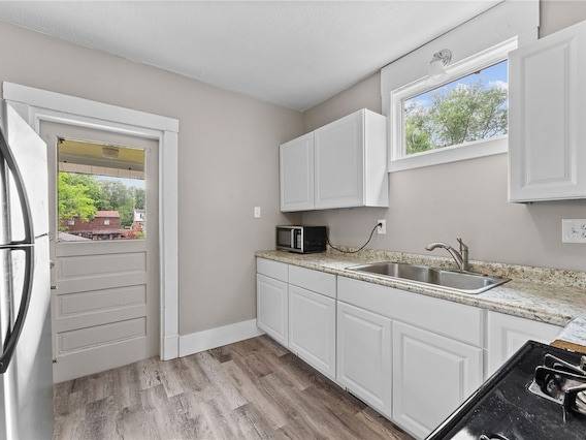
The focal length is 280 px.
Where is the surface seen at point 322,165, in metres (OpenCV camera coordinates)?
(0.27, -0.48, 2.52)

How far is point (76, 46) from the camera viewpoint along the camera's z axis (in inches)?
84.3

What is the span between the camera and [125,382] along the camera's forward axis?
7.07 feet

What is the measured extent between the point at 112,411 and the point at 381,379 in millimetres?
1669

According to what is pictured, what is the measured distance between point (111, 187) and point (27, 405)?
1.62m

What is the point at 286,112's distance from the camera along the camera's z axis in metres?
3.20

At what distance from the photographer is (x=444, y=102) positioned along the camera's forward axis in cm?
202

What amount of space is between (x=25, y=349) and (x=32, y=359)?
0.13 m

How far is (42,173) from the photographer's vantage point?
5.02 ft

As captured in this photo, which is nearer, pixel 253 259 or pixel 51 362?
pixel 51 362

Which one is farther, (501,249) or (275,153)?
(275,153)

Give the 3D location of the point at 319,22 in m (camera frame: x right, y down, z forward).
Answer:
(0.17, -1.27, 1.81)

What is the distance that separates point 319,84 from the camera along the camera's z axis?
264 centimetres

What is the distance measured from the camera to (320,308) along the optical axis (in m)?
2.05

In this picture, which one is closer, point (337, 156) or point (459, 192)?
point (459, 192)

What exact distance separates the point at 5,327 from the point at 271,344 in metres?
2.04

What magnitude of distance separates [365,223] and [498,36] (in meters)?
1.54

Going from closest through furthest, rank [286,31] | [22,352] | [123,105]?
[22,352] → [286,31] → [123,105]

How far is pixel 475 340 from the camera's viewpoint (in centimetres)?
120

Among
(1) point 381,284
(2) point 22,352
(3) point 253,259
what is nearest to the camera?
(2) point 22,352

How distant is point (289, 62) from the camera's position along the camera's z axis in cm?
229

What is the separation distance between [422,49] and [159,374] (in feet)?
10.4

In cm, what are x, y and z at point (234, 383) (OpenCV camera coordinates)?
(-42, 120, 209)
